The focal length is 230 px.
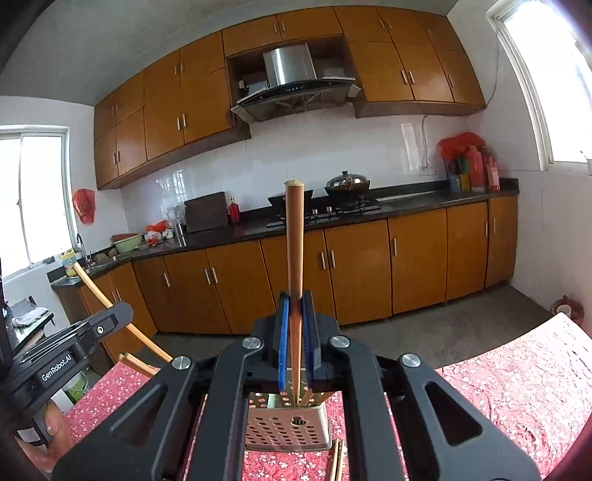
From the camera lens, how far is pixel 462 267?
126.4 cm

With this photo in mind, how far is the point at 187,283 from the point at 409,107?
6.928ft

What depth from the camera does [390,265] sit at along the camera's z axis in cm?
132.0

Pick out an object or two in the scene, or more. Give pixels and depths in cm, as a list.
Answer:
- basket [283,429]: 21.1 cm

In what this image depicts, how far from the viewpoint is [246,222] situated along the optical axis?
5.805ft

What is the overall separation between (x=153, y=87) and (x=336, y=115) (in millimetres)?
1613

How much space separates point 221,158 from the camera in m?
1.834

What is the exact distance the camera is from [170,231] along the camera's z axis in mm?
1926

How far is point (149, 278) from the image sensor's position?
1.530 meters

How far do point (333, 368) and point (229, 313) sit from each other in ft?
5.220

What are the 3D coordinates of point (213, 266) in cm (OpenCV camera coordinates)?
(-53.8, 17.4, 142.9)

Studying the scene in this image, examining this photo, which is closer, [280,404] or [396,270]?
[280,404]

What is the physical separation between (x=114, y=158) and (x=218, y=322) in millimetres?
1772

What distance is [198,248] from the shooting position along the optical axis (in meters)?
1.409

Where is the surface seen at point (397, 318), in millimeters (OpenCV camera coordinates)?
(719, 547, 1436)

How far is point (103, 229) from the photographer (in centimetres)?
170.7

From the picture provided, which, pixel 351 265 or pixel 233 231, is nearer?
pixel 351 265

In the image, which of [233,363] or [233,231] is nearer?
[233,363]
